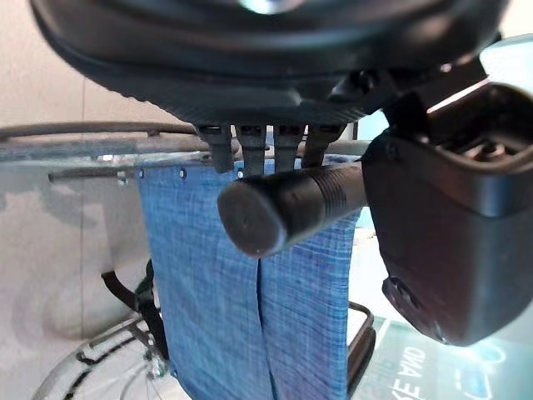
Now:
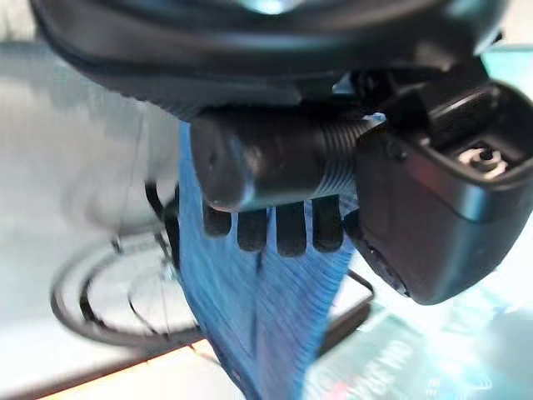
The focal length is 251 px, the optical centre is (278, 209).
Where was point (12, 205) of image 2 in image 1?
out of view
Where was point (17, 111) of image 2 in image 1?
out of view
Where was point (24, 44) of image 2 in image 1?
out of view
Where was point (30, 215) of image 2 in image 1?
out of view
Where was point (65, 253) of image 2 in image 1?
[31, 387]
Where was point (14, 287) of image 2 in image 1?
out of view
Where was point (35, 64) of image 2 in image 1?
out of view
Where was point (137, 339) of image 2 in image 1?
out of view
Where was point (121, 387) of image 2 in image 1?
out of view
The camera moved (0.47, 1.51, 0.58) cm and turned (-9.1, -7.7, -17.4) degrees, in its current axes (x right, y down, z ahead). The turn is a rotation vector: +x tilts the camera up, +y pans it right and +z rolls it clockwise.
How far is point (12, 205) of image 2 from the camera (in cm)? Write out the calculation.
In image 1: out of view, so can't triangulate
Estimated depth ≈ 55.0 cm
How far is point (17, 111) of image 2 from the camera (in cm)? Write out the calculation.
In image 1: out of view, so can't triangulate
Estimated depth ≈ 50.2 cm
